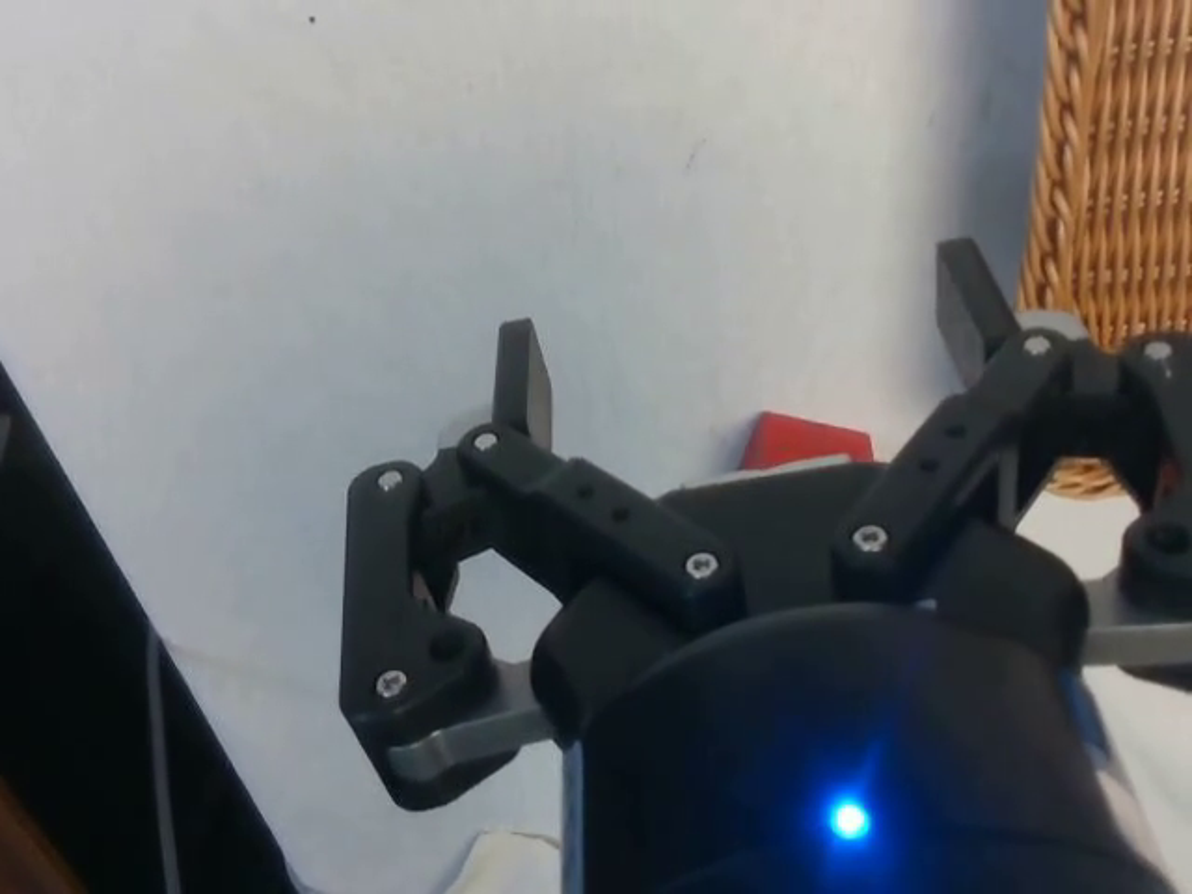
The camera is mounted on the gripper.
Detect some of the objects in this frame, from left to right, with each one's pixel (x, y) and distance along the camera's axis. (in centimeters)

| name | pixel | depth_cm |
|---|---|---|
| red block | [777, 440] | 46.7 |
| brown wicker basket | [1110, 241] | 39.7 |
| white cloth | [1148, 725] | 58.7 |

